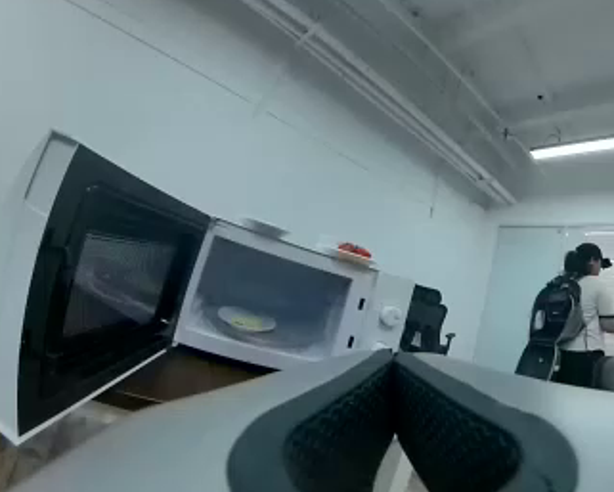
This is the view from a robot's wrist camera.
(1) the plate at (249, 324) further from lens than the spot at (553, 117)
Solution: no
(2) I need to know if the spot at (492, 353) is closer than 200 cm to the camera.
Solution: no
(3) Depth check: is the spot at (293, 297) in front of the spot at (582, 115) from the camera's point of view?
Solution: yes
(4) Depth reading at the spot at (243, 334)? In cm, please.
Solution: 59 cm
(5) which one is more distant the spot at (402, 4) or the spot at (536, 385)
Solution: the spot at (402, 4)
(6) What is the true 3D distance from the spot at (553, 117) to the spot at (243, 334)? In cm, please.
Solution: 392 cm
